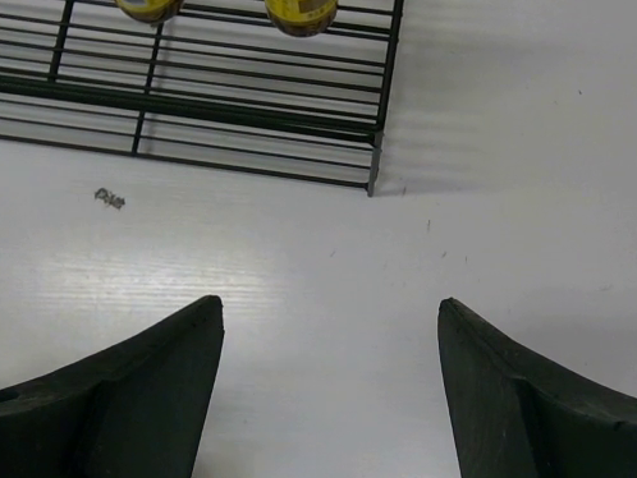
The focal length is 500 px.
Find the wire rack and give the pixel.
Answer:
(183,82)

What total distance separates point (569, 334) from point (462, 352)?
35.9cm

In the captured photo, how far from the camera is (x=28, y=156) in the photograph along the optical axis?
1.536 ft

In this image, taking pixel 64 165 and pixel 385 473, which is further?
pixel 64 165

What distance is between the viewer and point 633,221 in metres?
0.42

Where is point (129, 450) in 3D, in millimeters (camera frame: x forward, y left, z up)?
(89, 33, -37)

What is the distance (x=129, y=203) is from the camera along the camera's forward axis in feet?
1.50

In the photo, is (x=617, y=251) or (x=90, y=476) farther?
(x=617, y=251)

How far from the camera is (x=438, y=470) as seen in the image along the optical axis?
0.41 m

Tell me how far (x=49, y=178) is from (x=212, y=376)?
401mm

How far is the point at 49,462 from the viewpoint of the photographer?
0.216 feet

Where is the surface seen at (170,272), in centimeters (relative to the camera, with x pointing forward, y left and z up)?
(44.6, 12.9, -3.0)

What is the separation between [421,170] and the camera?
442 mm

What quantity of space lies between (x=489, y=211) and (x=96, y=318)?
1.167 ft

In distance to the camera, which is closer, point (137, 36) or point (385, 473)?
point (385, 473)

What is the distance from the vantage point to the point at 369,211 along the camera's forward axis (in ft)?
1.45

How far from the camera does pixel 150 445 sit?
0.10m

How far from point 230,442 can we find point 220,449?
10 mm
